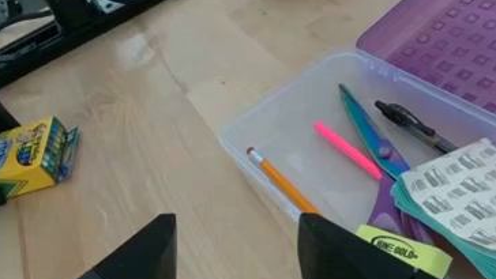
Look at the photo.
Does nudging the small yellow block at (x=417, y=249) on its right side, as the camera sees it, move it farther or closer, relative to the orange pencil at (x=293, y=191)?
closer
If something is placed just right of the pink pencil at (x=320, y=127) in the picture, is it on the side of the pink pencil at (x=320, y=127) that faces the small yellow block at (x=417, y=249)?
yes
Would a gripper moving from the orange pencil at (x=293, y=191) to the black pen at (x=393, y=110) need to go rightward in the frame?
yes
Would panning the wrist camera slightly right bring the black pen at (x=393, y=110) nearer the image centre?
yes
